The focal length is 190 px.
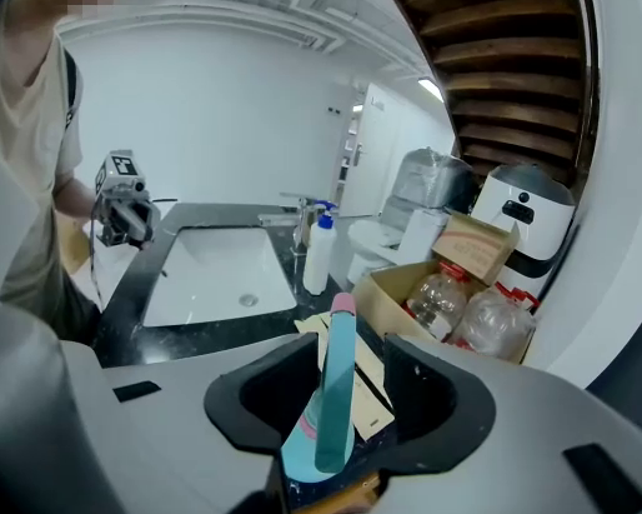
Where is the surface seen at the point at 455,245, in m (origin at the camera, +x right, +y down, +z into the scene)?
(0.610, -0.045, 0.737)

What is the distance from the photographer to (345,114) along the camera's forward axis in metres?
2.163

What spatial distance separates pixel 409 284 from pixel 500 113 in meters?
1.678

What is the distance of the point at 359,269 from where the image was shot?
1317 mm

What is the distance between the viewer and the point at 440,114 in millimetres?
2549

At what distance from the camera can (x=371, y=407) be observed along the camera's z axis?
0.207m

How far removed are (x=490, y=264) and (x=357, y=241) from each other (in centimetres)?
77.7

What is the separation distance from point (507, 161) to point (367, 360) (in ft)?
7.276

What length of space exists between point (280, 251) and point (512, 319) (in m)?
0.836

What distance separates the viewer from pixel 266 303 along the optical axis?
0.562m

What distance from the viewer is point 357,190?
2.754 metres

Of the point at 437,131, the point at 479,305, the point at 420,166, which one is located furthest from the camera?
the point at 437,131

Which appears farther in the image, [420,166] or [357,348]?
[420,166]

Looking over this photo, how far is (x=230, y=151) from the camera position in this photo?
76.89 inches

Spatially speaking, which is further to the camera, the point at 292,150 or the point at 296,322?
the point at 292,150

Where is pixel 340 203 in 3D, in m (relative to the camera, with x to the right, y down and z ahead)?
(0.282, -0.803, 2.745)

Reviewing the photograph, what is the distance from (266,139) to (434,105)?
9.729 ft

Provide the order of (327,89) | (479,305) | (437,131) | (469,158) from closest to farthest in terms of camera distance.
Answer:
(479,305)
(469,158)
(327,89)
(437,131)

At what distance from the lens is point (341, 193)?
2716 mm

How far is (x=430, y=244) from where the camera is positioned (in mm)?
833

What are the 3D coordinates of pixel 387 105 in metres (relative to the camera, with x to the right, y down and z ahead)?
(0.920, -2.197, 2.159)

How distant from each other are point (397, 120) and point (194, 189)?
9.930 feet

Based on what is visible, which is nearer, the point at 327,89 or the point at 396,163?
the point at 327,89
